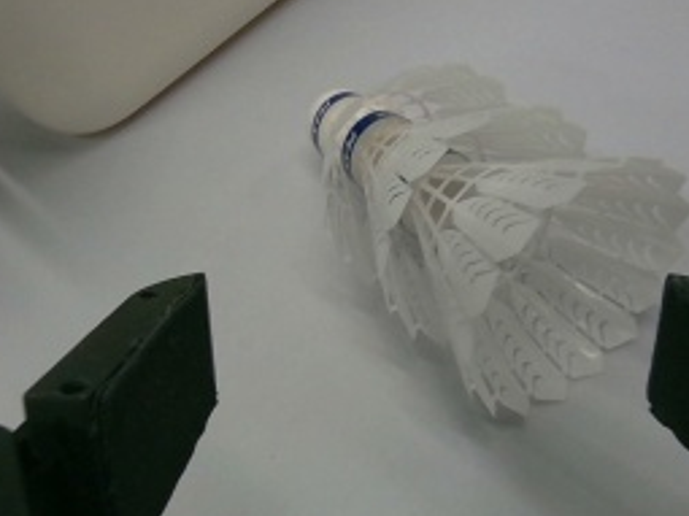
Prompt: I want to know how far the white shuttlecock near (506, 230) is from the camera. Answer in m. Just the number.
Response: 0.112

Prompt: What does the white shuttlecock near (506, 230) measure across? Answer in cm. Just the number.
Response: 6.5

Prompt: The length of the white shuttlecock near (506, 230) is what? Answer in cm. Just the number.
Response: 10.0

